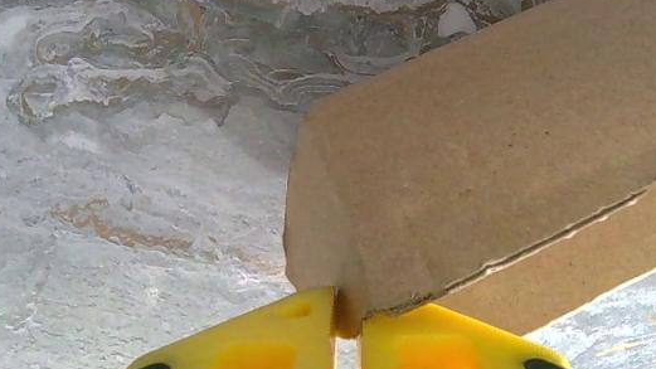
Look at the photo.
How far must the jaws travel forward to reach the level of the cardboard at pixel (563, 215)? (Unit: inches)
approximately 0.5 in

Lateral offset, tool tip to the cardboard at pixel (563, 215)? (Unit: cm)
right 4.4 cm

